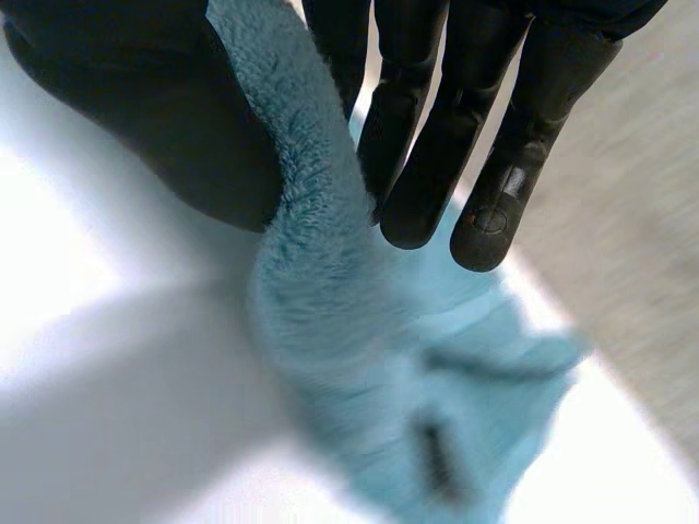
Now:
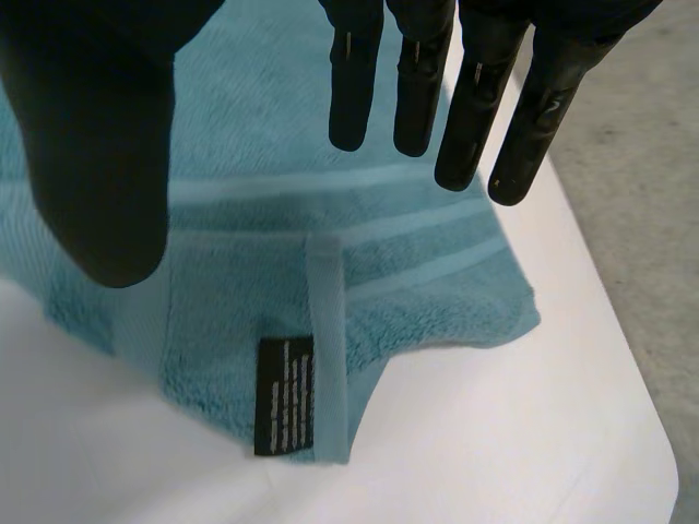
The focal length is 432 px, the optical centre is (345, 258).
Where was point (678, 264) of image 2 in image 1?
[634, 299]
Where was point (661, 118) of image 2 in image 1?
[577, 178]
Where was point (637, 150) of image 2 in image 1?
[566, 207]
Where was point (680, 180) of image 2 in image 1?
[611, 227]
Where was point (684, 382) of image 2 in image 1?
[677, 406]
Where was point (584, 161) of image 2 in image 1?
[524, 225]
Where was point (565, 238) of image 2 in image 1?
[532, 300]
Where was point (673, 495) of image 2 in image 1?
out of view
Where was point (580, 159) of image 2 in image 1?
[519, 225]
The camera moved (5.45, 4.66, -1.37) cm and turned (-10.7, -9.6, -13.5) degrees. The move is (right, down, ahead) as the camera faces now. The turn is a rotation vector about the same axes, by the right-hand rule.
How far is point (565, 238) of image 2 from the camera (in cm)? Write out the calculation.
Same point in image 1: (532, 300)
Lens distortion: small
With the camera's turn undone = (532, 300) rotated by (10.7, 9.6, 13.5) degrees = (615, 275)
Shift in x = 615 - 565 = 50 px
Pixels from centre = 615 - 345 = 270 px
Depth = (focal length · move right - pixels from centre · move ahead) / shift = (432 · 5.45 - 270 · (-1.37)) / 50 = (2354.4 - (-369.9)) / 50 = 2724.3 / 50 = 54.5 cm
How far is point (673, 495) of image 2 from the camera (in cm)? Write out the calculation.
Same point in image 1: out of view, so can't triangulate
Estimated depth ≈ 49.9 cm
